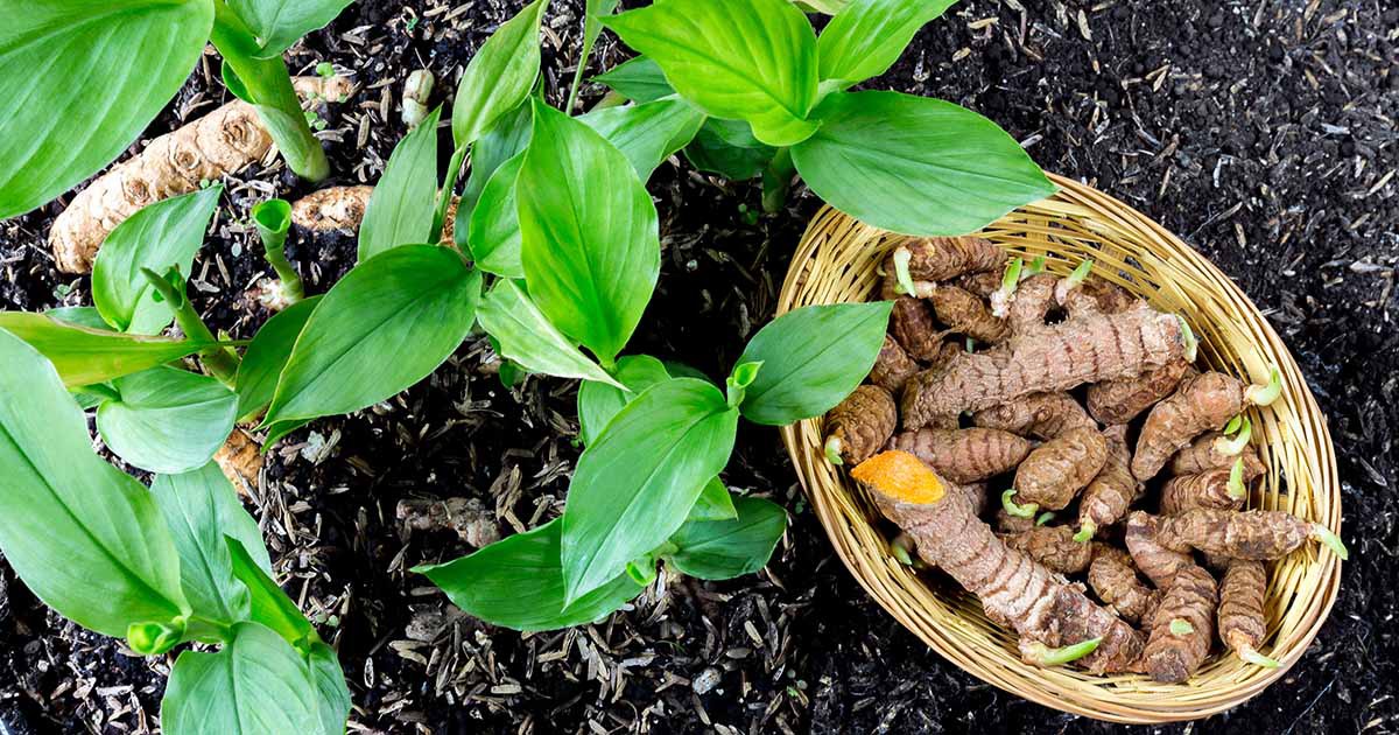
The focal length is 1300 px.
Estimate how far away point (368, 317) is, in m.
0.36
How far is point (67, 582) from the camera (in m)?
0.33
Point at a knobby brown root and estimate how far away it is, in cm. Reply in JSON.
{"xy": [167, 173], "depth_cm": 46.4}
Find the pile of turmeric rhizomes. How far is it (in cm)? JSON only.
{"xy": [1068, 463], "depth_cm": 46.8}
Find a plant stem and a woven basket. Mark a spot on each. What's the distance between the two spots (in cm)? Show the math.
Plant stem: at (196, 329), depth ≈ 38.4 cm
Woven basket: at (1223, 349), depth ≈ 48.7 cm
Difference in the image plane ≈ 34.4 cm
Depth difference = 48.7 − 38.4 = 10.3 cm
Straight-line distance = √(difference in the image plane² + depth difference²) = √(34.4² + 10.3²) = 35.9 cm
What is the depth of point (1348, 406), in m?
0.55
